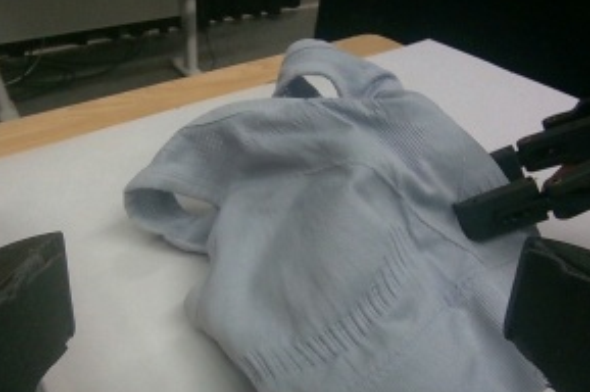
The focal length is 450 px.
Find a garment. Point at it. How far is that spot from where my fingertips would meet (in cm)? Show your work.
Where the fingertips would meet: at (284, 264), depth ≈ 11.4 cm
Garment: at (346, 235), depth ≈ 21.5 cm
Forward = object depth - fingertip depth = 21.5 - 11.4 = 10.1 cm
Right of the fingertips ≈ 3.8 cm
Down from the fingertips ≈ -0.7 cm
Distance = sqrt(forward^2 + right^2 + down^2) = sqrt(10.1^2 + 3.8^2 + (-0.7)^2) = 10.8 cm
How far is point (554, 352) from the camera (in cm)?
7.5
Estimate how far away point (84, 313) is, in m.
0.258
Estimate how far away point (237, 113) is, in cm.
25.5
